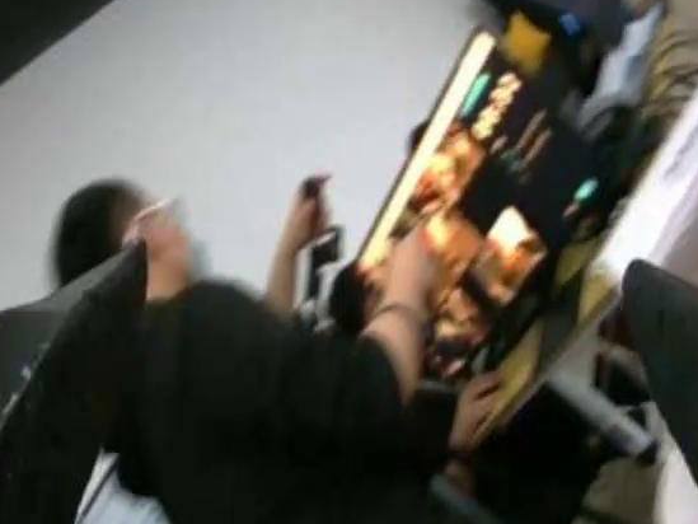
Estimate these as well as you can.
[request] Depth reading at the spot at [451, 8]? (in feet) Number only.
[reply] 14.8
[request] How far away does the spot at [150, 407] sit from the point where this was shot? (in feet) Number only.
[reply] 2.7
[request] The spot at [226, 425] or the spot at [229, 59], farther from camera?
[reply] spot at [229, 59]
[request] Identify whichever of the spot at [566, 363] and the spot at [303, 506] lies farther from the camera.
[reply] spot at [566, 363]
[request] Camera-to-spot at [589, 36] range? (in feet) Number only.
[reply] 6.0
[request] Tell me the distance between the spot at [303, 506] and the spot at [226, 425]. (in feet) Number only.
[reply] 0.4
